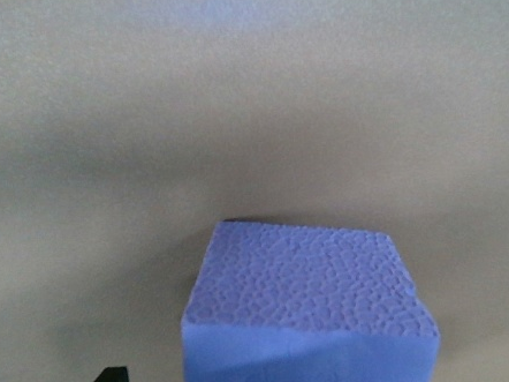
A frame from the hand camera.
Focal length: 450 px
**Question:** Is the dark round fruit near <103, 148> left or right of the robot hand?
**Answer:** not in this picture

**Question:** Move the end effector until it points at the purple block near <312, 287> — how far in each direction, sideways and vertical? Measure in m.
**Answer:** right: 0.016 metres / up: 0.044 metres

